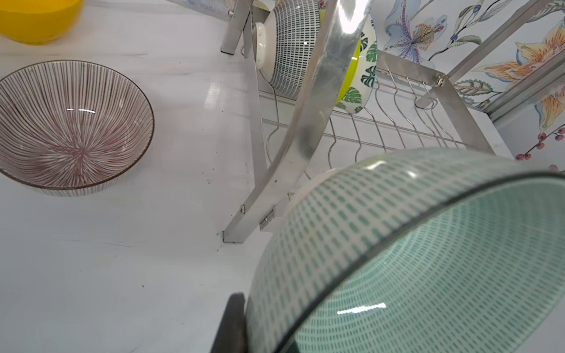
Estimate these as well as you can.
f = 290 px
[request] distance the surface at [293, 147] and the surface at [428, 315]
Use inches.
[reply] 3.9 in or so.
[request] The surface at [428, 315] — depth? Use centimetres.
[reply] That's 13.7 cm.
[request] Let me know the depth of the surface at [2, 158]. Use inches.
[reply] The surface at [2, 158] sits about 7.1 in away.
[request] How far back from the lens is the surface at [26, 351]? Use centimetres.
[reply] 18.1 cm from the camera.
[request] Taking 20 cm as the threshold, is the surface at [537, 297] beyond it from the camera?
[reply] No
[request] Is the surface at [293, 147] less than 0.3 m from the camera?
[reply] Yes
